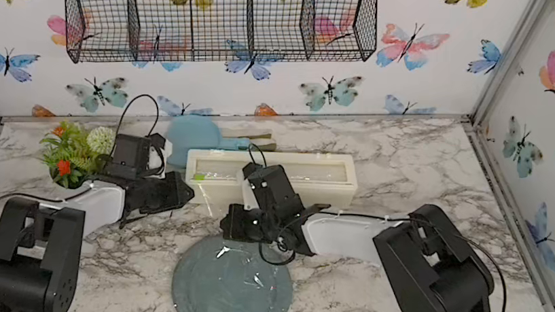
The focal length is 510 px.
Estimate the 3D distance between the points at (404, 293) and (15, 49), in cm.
93.2
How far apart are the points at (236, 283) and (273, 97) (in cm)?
49.2
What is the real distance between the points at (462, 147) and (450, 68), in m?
0.183
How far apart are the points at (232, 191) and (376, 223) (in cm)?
40.7
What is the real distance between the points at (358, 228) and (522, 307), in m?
0.502
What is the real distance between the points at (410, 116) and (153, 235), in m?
0.697
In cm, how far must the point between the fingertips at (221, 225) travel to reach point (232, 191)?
7.3
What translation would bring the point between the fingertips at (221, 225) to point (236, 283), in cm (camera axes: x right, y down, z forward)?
2.7, 9.6, -8.8
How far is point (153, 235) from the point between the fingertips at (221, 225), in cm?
13.7
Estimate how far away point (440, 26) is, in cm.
106.2
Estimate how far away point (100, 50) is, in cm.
100.0
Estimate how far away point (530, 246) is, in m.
1.063
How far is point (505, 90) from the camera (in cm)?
117.2
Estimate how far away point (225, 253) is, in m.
0.973
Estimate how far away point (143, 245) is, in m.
1.018
